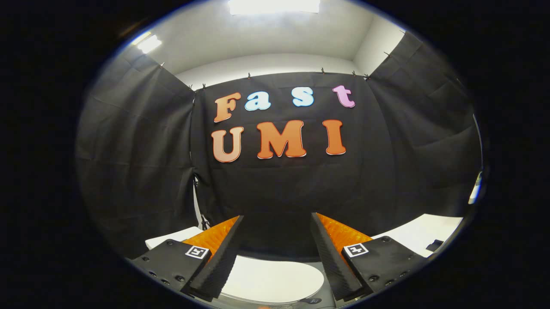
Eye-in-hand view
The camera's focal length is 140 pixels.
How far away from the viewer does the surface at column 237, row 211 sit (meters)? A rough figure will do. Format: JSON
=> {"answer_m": 1.14}
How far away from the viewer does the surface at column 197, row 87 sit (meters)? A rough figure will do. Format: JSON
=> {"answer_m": 1.47}
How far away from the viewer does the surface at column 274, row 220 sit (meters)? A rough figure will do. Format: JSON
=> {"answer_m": 1.08}
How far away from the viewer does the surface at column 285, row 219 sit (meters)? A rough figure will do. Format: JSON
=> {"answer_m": 1.06}
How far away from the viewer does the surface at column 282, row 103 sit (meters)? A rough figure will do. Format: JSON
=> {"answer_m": 1.17}
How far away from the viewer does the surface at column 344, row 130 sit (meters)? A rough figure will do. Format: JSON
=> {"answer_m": 1.07}
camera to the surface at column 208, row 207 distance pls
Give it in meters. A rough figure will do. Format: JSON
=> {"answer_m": 1.24}
